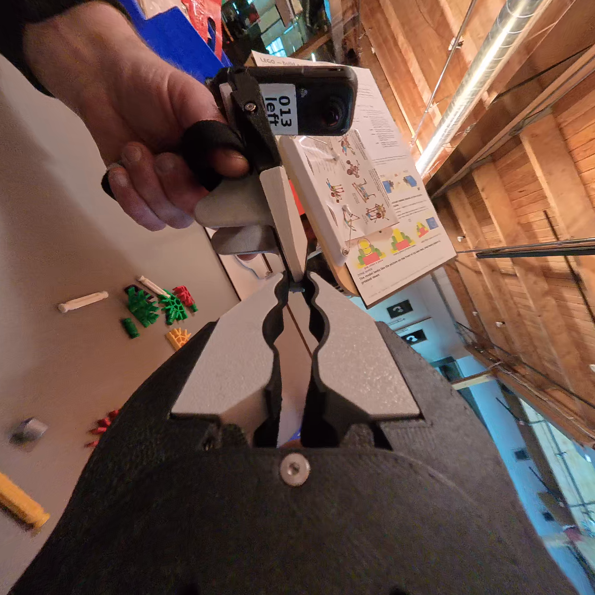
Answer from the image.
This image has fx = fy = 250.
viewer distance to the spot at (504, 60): 207.9 cm
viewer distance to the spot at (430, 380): 7.2 cm
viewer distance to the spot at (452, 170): 382.6 cm
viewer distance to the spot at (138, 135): 17.1 cm
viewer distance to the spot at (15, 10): 14.4 cm
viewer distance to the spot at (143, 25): 38.3 cm
